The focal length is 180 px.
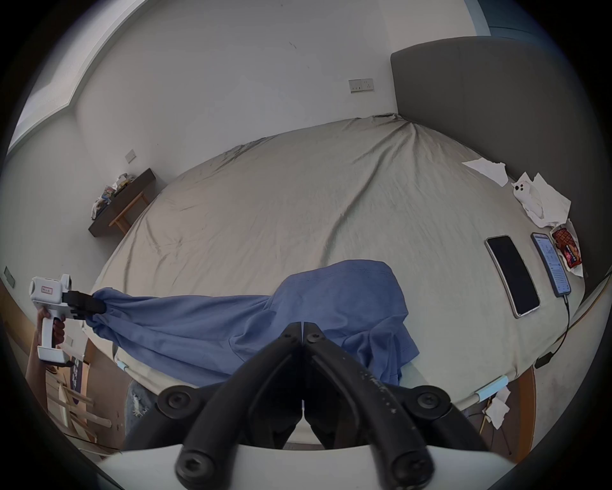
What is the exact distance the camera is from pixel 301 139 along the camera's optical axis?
90.4 centimetres

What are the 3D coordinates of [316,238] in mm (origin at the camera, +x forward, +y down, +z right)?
(337, -13, 20)

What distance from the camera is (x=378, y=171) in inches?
18.12

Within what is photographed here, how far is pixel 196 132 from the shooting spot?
111.8 centimetres

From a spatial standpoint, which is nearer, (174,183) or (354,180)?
(354,180)

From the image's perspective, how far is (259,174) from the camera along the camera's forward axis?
650mm

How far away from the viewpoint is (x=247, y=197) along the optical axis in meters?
0.538

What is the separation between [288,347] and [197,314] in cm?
24.2

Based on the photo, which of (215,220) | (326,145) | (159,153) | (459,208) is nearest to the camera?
(459,208)

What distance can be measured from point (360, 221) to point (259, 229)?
0.722ft

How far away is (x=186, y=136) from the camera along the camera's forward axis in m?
1.126

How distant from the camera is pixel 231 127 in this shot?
1127 mm

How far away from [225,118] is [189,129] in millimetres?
345

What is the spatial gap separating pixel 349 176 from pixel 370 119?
902 millimetres

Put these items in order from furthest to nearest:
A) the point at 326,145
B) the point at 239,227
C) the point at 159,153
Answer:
the point at 159,153, the point at 326,145, the point at 239,227

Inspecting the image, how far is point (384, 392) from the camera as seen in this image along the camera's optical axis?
44 millimetres

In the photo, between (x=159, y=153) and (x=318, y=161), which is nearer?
(x=318, y=161)

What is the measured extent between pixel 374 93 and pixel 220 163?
119.2 cm

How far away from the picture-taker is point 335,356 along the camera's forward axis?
6.6 cm

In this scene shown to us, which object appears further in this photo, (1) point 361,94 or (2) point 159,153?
(2) point 159,153

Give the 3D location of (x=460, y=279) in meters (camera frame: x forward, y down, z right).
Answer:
(0.206, 0.051, 0.233)

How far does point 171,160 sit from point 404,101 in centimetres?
195.8

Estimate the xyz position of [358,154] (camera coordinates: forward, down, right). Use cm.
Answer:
(57.0, -32.0, 18.4)
